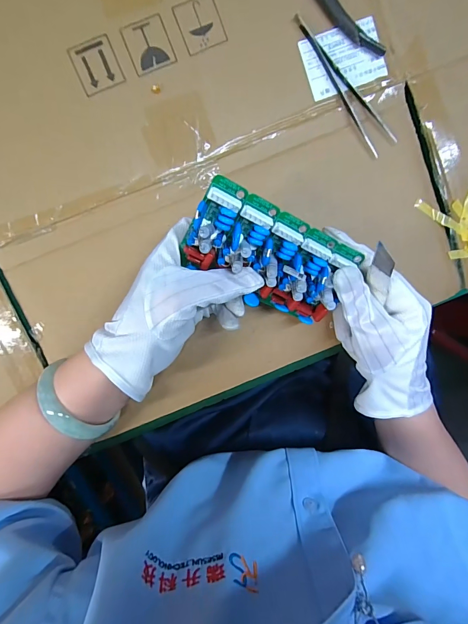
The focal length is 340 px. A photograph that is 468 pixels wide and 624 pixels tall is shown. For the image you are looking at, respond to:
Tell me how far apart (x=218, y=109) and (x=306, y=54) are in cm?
8.9

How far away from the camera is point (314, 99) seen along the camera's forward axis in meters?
0.297

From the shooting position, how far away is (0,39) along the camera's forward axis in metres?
0.274

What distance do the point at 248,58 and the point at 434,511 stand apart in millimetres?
401

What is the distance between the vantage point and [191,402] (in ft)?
1.061

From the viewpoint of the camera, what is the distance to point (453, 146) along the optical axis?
30.2cm

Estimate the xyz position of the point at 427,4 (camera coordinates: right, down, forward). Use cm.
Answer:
(16.6, -26.4, 28.8)

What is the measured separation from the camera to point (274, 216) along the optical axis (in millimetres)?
240

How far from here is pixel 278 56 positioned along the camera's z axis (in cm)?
29.0

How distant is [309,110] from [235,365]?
241 millimetres

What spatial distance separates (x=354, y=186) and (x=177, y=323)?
21.0cm

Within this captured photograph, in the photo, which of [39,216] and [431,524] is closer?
[431,524]

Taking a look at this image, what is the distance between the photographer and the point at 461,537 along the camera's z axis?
9.72 inches

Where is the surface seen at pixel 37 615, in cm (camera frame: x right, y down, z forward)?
(-10.4, 16.1, 17.8)

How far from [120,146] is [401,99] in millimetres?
255

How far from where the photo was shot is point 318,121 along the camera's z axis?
0.300m

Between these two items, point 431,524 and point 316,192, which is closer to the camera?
point 431,524

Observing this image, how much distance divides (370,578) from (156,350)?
0.195 meters

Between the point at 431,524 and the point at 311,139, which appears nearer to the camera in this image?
the point at 431,524

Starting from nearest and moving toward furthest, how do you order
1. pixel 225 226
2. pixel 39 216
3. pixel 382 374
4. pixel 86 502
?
pixel 225 226 → pixel 382 374 → pixel 39 216 → pixel 86 502

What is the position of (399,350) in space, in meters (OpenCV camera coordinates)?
(0.125, 0.029, 0.253)

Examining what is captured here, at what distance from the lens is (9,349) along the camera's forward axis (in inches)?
11.87

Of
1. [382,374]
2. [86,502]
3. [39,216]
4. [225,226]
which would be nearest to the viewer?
[225,226]
